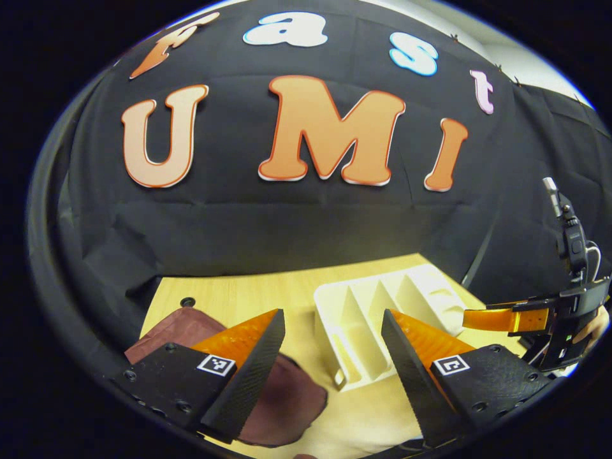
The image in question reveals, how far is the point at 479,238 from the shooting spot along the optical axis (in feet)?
2.58

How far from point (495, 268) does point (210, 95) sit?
60.94 inches

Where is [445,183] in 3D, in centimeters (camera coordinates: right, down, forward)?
(48.9, -18.9, 58.5)

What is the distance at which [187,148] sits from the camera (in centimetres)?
40.3

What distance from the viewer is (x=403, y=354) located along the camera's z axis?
81 mm

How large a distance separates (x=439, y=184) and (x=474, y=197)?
0.23m

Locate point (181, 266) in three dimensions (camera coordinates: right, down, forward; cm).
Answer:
(-44.3, 14.2, 61.3)

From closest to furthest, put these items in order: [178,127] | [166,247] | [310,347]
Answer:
1. [178,127]
2. [310,347]
3. [166,247]

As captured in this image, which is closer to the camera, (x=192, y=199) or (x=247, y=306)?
(x=192, y=199)

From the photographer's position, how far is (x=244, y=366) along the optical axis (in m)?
0.07

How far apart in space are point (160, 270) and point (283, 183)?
1.903 ft

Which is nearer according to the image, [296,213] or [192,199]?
[192,199]

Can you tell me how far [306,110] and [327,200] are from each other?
286 mm

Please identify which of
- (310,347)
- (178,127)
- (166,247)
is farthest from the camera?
(166,247)

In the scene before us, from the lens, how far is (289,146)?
0.45 metres

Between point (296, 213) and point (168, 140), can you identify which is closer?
point (168, 140)

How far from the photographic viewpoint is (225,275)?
682mm

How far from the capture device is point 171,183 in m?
0.44

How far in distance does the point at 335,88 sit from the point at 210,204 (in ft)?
1.50

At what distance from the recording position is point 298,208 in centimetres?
57.1

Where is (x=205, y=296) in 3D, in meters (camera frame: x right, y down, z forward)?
(-0.344, 0.252, 0.595)

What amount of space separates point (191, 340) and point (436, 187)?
88.9 centimetres

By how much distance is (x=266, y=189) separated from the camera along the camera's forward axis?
20.17 inches
